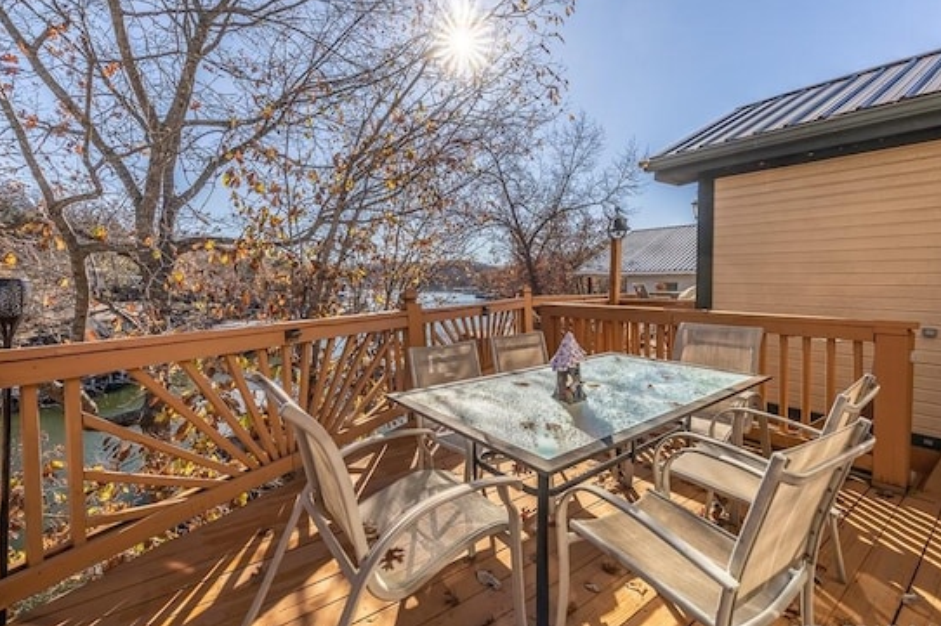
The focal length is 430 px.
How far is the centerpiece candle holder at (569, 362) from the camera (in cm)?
227.1
